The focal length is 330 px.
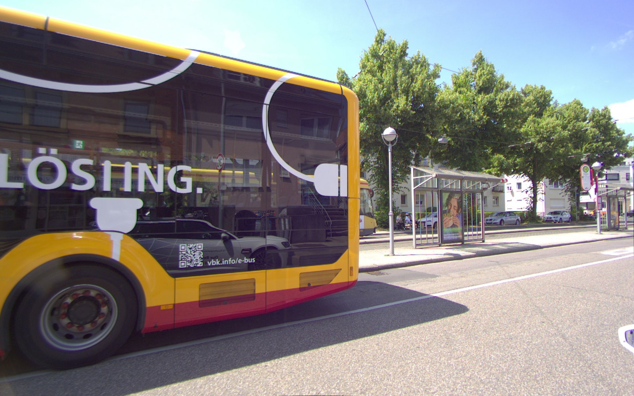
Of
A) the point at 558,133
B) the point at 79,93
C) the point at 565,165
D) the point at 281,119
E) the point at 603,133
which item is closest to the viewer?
the point at 79,93

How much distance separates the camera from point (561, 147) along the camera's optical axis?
34.0m

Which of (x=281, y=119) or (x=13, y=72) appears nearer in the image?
(x=13, y=72)

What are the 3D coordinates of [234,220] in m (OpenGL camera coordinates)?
(-0.98, -0.22, -3.78)

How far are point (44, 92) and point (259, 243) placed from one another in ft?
8.16

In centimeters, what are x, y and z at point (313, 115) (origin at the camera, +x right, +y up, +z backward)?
(-7, 109, -439)

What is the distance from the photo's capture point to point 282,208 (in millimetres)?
4086

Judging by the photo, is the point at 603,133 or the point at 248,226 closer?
the point at 248,226

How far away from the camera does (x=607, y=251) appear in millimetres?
10144

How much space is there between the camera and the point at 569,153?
118ft

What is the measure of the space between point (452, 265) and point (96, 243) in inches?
292

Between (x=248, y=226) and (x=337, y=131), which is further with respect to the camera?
(x=337, y=131)

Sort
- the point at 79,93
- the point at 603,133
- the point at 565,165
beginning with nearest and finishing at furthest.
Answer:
1. the point at 79,93
2. the point at 603,133
3. the point at 565,165

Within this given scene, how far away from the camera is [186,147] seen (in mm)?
5482

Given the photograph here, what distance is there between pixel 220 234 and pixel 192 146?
237cm

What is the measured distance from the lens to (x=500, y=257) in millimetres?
9197

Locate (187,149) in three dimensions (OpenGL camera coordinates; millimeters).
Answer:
(-2252, 833, -5532)

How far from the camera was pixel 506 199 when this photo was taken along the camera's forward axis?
198 feet

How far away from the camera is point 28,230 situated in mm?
2848

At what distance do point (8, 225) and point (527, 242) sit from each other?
14147mm

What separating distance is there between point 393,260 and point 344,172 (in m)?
4.79

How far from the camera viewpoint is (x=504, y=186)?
61027 mm

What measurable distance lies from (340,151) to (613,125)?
48318mm
